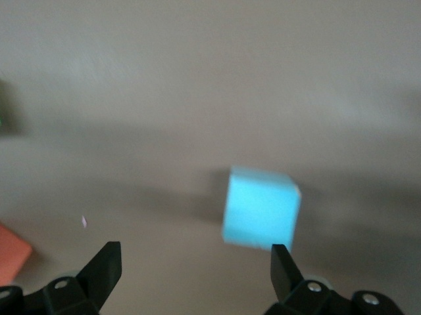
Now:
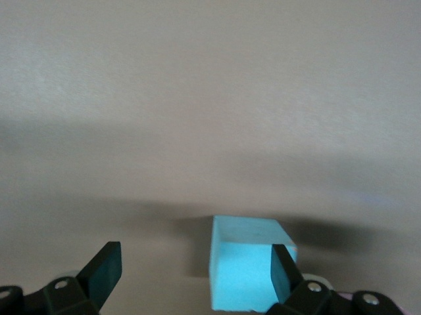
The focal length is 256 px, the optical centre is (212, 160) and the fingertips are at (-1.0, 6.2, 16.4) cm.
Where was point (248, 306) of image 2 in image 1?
[254, 238]
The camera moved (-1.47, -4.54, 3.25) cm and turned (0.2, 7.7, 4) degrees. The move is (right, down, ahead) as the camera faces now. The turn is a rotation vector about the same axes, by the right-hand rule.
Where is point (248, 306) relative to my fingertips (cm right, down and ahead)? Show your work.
Same point in image 1: (254, 238)
Lens distortion: small
With the camera's turn undone = (254, 238) rotated by (-0.2, -7.7, -4) degrees = (225, 236)
Shift in y = 236 − 306 = -70 px
Pixels from centre = 236 − 160 = 76 px
Depth = (focal length × move down − pixels from centre × move ahead) ÷ shift = (256 × (-4.54) − 76 × 3.25) ÷ (-70) = (-1162.24 − 247) ÷ (-70) = -1409.24 ÷ (-70) = 20.1 cm
Right of the camera = (x − centre x) × depth ÷ focal length = (248 − 212) × 20.1 ÷ 256 = 2.8 cm
Down from the camera = (y − centre y) × depth ÷ focal length = (306 − 160) × 20.1 ÷ 256 = 11.5 cm
From the fingertips = (right, down, depth) − fingertips = (2.8, 11.5, 20.1) − (-1.0, 6.2, 16.4) = (3.8, 5.3, 3.7) cm
Between the fingers? no
